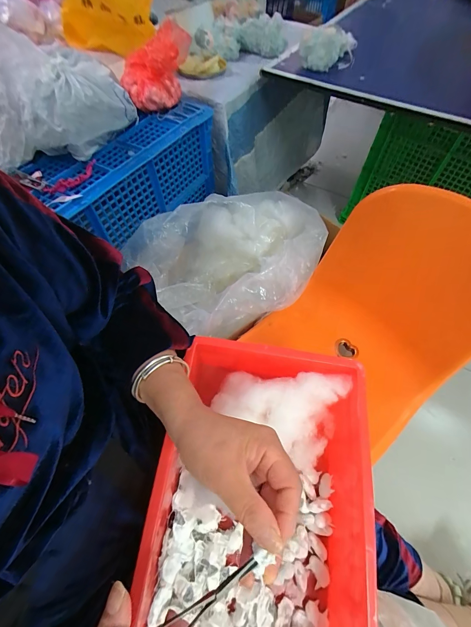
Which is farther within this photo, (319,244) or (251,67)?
(251,67)

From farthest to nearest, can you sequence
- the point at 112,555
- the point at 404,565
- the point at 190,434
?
the point at 404,565
the point at 112,555
the point at 190,434

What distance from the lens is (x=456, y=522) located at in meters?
0.689

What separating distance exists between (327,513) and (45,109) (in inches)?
29.72

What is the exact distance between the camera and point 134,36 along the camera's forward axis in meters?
0.640

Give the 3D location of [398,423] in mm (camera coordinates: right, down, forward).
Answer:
(300, 203, 528)

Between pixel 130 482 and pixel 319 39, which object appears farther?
pixel 319 39

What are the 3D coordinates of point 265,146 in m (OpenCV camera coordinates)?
(0.095, -0.535, 0.917)

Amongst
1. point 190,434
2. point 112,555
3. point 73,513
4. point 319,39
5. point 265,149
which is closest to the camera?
point 190,434

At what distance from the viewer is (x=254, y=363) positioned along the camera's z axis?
1.361 ft

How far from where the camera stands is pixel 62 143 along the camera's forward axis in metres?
0.499

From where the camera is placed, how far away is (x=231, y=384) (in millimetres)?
398

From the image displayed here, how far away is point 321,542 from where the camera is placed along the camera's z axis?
374mm

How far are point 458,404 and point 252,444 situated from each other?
2.886ft

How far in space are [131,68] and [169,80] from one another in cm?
9.9

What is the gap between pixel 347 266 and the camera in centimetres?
57.4

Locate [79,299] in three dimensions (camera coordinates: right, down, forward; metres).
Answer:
(-0.163, -0.014, 0.300)

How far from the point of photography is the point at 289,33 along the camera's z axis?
691 millimetres

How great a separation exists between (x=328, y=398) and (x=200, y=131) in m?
0.617

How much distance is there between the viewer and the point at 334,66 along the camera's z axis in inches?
26.83

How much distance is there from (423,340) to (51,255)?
0.573 meters

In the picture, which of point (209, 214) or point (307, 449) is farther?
point (209, 214)

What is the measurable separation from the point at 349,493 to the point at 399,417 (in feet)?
0.714
